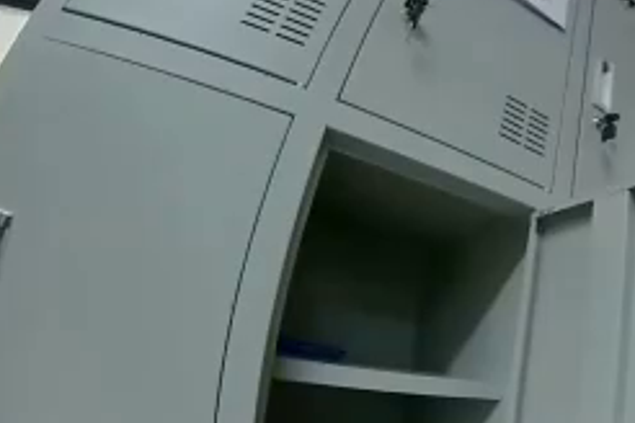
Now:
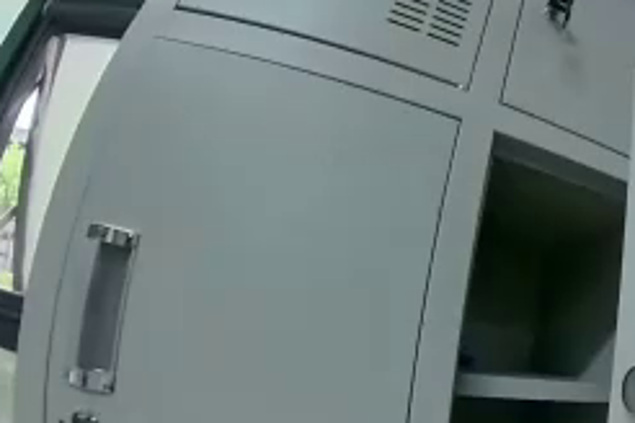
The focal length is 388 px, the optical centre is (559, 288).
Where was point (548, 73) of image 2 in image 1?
[396, 73]
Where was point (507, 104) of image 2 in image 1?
[345, 101]
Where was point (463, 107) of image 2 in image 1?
[298, 103]
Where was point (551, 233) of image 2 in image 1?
[424, 230]
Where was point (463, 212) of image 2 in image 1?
[285, 203]
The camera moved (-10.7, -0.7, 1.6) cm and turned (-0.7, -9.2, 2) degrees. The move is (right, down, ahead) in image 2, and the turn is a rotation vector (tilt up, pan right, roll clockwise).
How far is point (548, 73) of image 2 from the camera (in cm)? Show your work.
Match in image 1: (396, 73)
Lens distortion: too large to triangulate
Depth by eye ≈ 35.5 cm
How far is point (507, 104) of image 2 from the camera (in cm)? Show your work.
Match in image 1: (345, 101)
Lens distortion: too large to triangulate
Depth by eye ≈ 32.8 cm
